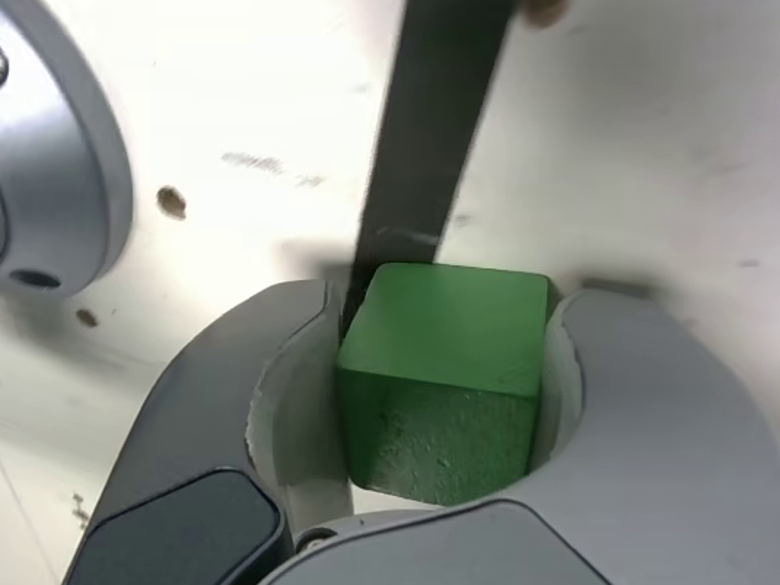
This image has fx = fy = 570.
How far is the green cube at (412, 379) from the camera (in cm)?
10.6
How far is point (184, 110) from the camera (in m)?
0.13
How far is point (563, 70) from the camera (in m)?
0.10
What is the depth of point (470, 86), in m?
0.11
